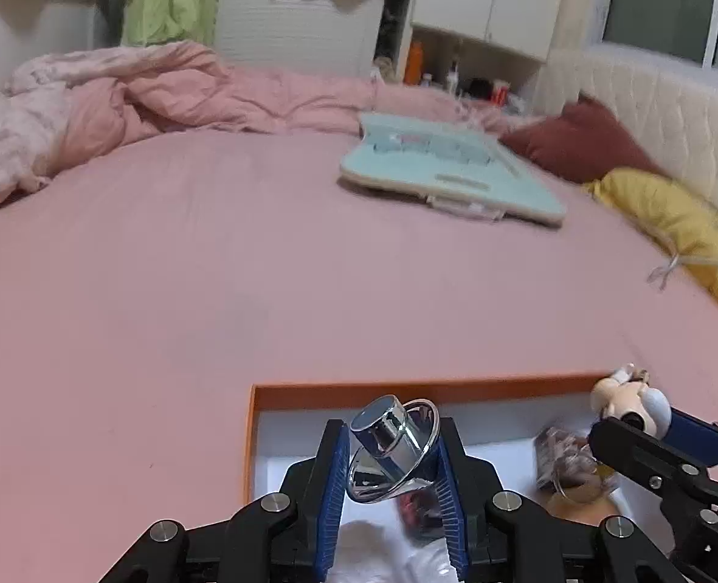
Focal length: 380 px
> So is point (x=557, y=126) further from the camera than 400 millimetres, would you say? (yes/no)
Yes
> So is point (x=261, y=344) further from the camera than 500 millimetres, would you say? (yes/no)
No
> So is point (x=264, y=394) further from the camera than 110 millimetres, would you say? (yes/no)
Yes
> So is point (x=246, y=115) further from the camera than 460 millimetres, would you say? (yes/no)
Yes
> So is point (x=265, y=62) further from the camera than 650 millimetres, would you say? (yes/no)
Yes
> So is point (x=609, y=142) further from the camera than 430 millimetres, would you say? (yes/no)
Yes
